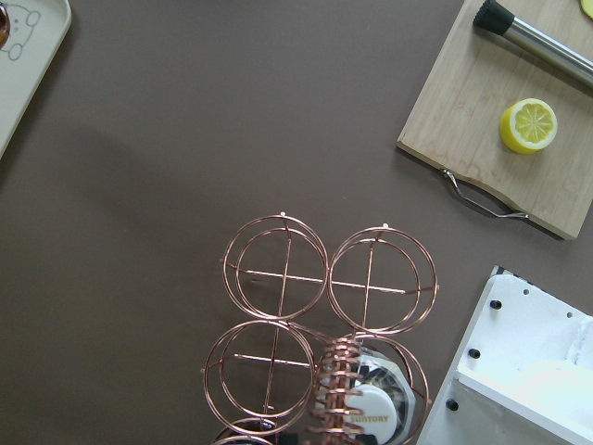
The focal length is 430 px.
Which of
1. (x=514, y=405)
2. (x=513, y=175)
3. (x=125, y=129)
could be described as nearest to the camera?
(x=514, y=405)

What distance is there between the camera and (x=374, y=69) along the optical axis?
1.652 ft

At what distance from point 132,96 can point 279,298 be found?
0.887 feet

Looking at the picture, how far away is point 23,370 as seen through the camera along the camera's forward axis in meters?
0.43

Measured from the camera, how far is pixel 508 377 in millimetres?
471

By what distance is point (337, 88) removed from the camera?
496mm

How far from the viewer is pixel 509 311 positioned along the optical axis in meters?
0.48

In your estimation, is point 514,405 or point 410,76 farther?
point 410,76

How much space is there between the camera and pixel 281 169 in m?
0.48

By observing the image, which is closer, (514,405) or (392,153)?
(514,405)

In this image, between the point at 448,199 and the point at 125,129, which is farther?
the point at 448,199

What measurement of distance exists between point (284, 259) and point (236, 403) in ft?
0.52

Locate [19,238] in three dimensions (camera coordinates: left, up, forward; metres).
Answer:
(0.284, -0.014, 0.440)

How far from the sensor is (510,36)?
0.49 metres

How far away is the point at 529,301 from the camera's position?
1.595 feet

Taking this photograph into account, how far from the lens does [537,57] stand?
0.51 metres

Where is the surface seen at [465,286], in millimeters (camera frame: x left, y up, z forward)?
(-193, -71, 494)

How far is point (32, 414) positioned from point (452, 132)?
535 millimetres

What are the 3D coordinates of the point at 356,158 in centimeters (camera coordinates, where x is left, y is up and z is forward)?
(-6.8, 7.6, 49.2)

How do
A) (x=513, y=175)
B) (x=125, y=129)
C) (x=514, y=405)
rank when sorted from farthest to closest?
(x=513, y=175) > (x=125, y=129) > (x=514, y=405)

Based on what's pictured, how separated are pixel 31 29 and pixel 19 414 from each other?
0.40 metres

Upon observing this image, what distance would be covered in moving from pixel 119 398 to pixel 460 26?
0.56m

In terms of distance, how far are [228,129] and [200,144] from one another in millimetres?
35
